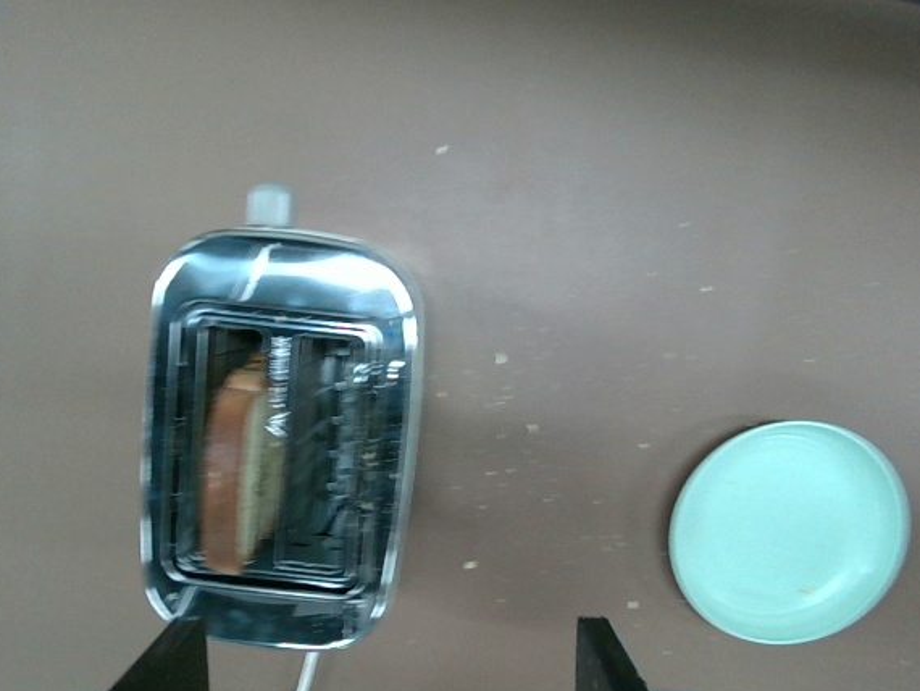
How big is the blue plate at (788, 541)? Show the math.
True span ≈ 20.5 cm
Edges: (670, 532), (907, 532)
Apparent span = 907 − 670 = 237 px
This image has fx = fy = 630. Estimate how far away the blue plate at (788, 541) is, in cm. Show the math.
Distance from the camera = focal length × true span / apparent span = 630 × 20.5 / 237 = 54.5 cm
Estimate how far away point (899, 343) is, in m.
0.529
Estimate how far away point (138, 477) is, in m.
0.545
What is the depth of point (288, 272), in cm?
34.1
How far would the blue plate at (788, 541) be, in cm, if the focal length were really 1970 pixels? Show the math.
Distance from the camera = focal length × true span / apparent span = 1970 × 20.5 / 237 = 170.4 cm
